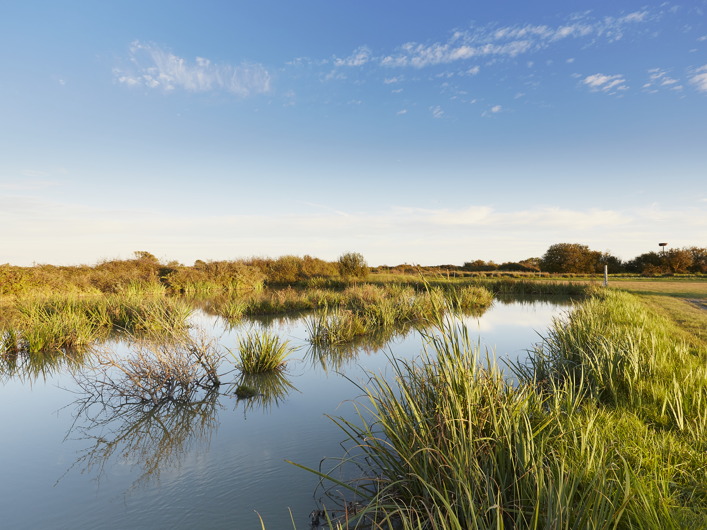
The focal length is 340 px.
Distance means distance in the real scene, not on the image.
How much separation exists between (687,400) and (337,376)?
4.27m

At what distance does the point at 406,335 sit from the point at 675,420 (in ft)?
19.0

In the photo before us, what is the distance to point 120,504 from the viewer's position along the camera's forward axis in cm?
265

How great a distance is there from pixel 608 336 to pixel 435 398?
422cm

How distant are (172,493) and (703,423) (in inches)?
178

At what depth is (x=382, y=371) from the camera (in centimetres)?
575

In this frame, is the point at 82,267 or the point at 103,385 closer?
the point at 103,385

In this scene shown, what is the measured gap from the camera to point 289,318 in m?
11.6

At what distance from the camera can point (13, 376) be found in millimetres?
5788

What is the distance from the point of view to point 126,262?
85.3 feet

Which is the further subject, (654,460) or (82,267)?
(82,267)

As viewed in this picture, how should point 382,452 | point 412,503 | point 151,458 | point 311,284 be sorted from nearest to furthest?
point 412,503, point 382,452, point 151,458, point 311,284

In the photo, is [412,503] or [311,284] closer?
[412,503]

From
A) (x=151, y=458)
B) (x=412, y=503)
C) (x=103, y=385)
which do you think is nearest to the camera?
(x=412, y=503)

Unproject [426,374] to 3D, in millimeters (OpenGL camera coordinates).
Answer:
(660, -998, -3120)

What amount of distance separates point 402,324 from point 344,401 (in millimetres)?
7578

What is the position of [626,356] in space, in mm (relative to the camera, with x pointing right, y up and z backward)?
(3227, -1094, -4109)

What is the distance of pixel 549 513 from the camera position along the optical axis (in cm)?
148

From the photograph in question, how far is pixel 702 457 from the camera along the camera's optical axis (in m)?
2.50

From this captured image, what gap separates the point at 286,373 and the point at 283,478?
10.4 feet

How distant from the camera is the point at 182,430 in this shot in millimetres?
3929

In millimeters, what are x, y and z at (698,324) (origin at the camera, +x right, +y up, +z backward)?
(7662, -1342, -7739)

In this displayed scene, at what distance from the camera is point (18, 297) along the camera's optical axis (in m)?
12.6
